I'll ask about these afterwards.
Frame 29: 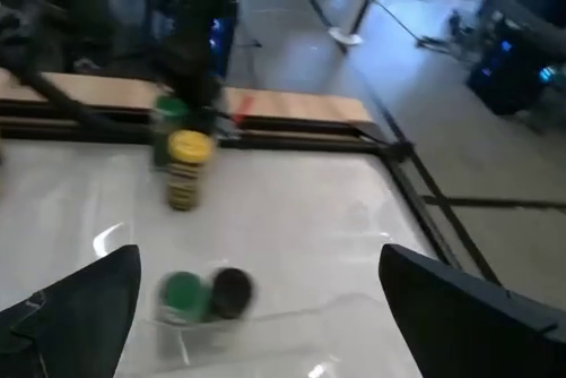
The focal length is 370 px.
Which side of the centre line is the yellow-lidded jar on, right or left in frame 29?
left
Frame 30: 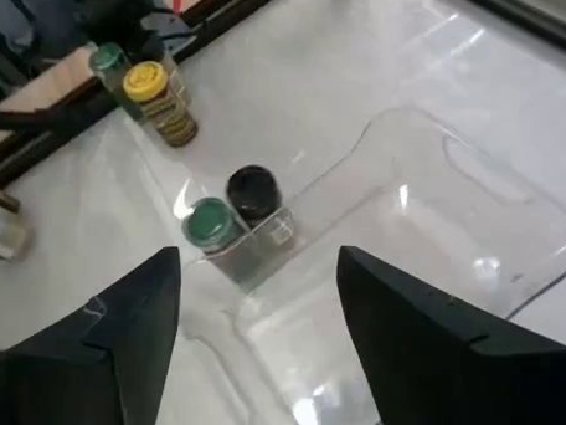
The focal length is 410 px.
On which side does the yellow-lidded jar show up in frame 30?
left
